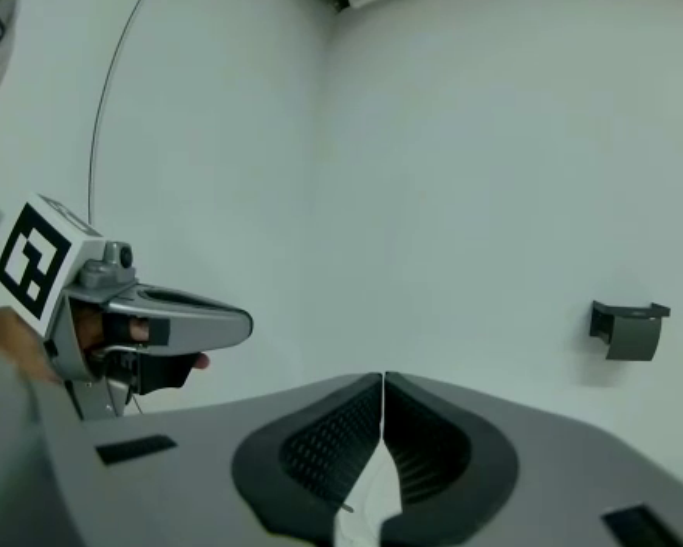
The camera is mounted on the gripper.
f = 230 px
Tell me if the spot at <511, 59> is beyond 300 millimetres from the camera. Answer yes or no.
yes
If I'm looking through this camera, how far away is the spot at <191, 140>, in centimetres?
The z-distance from the camera to the spot at <191, 140> is 63.3 centimetres.
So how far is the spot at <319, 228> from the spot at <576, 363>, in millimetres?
Measured in 3D, the distance from the spot at <319, 228> to the spot at <576, 363> is 1001 millimetres.
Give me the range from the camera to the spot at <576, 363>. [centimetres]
The estimated depth of the spot at <576, 363> from the camera is 40.2 centimetres.
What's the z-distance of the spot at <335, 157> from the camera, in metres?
Measured from the camera, the spot at <335, 157> is 0.925 metres away.
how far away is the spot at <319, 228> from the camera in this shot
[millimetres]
The estimated depth of the spot at <319, 228> from the camera is 975 millimetres.
